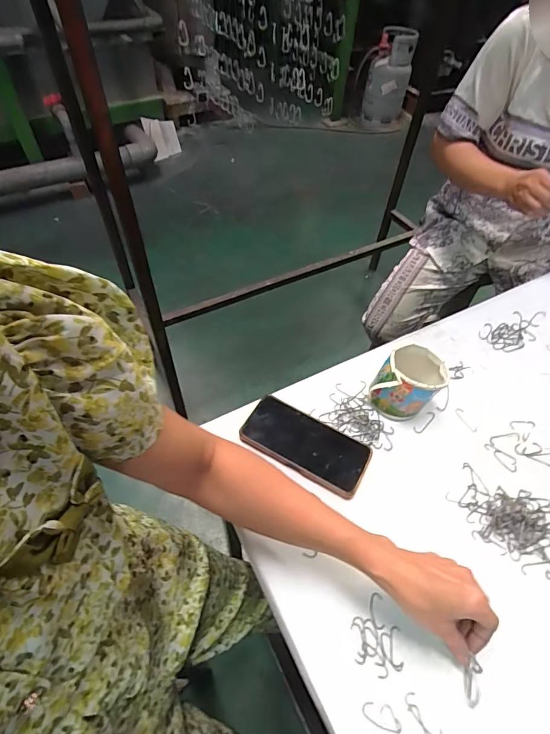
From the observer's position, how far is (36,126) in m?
2.158

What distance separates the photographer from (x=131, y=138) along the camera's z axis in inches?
90.31

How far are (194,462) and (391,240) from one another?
5.128ft

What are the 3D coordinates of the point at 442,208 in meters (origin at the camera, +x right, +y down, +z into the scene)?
(0.445, -0.422, 1.045)

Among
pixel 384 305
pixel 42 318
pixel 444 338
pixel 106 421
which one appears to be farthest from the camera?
pixel 384 305

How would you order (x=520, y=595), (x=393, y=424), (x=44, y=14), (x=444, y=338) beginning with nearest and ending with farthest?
(x=520, y=595) < (x=393, y=424) < (x=444, y=338) < (x=44, y=14)

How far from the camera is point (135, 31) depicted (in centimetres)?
204.3

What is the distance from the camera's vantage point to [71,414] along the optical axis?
24.6 centimetres

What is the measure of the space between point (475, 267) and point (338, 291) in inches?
33.77

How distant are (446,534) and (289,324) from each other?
1.389m

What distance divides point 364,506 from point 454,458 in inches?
5.89

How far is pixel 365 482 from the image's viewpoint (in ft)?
1.662

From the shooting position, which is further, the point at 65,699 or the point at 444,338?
the point at 444,338

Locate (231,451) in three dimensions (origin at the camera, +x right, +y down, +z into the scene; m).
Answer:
(-0.044, 0.085, 0.398)

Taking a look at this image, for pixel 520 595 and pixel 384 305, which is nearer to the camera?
pixel 520 595

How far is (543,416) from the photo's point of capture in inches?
22.97

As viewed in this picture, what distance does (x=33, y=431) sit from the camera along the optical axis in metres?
0.227

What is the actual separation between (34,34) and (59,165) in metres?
0.556

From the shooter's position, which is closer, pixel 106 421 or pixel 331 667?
pixel 106 421

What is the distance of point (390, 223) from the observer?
1900mm

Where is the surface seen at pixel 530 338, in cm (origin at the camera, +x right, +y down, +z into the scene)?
(44.6, -4.9, 68.4)

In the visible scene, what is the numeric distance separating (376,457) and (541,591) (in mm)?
227

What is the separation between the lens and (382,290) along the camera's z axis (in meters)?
1.102
